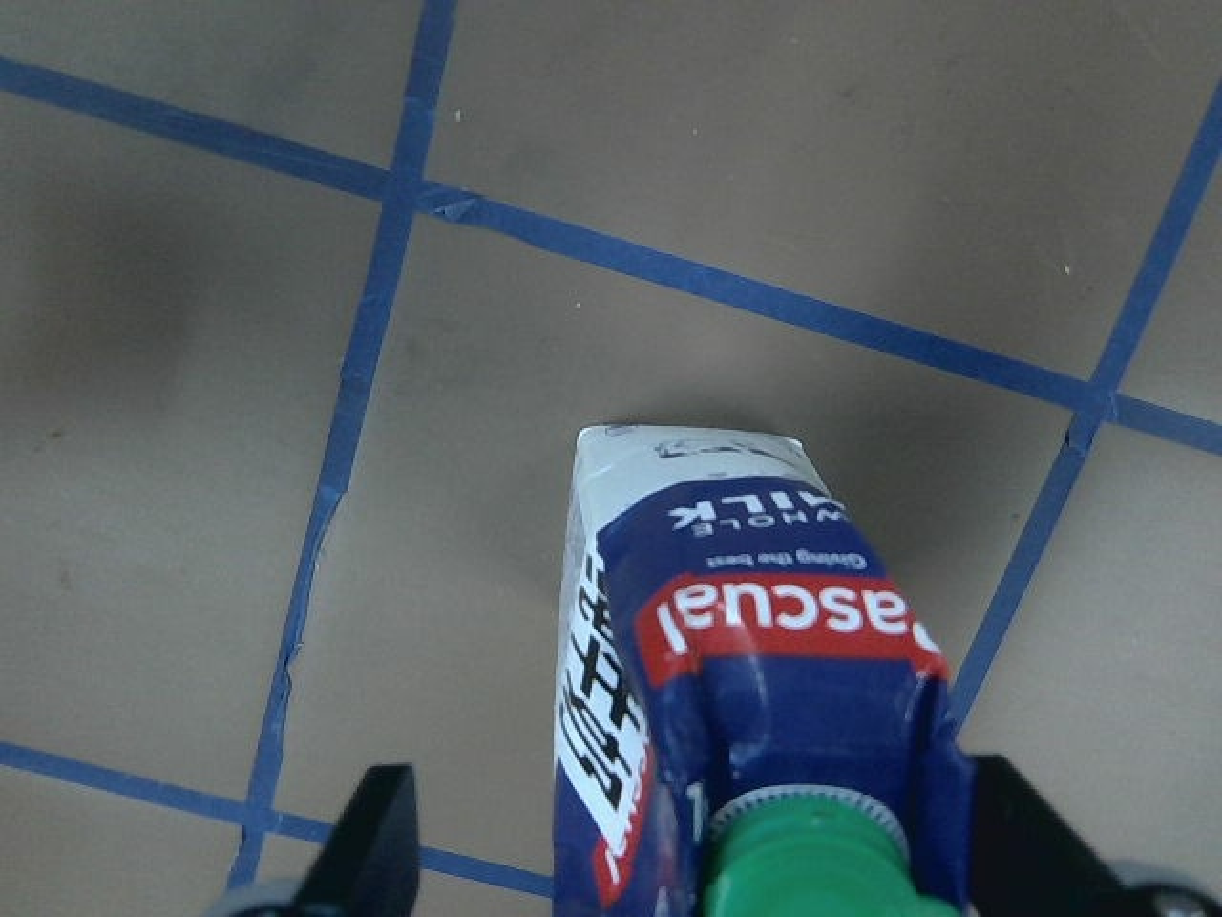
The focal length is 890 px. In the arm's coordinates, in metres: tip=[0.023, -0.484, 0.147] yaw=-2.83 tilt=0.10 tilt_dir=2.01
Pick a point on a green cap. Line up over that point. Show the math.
Green cap: at (795, 854)
Where the gripper would land: (680, 778)
Gap right in the image ~ 0.013 m
Gap up in the image ~ 0.013 m (measured in the arm's xy plane; from this camera angle, the point appears below the landing spot)
Image right, in the arm's axes = (cos(yaw), sin(yaw)) = (cos(-2.83), sin(-2.83)) = (-0.952, -0.307)
Image up, in the arm's axes = (-sin(yaw), cos(yaw)) = (0.307, -0.952)
Move = gap right * image right + gap up * image up = 0.013 * (-0.952, -0.307) + 0.013 * (0.307, -0.952) = (-0.008, -0.016) m
Target = tip + move = (0.023, -0.484) + (-0.008, -0.016) = (0.015, -0.500) m
Length of the move = sqrt((-0.008)**2 + (-0.016)**2) = 0.018 m
Lined up before moving (within 0.02 m)? 0.018 < 0.02, so yes
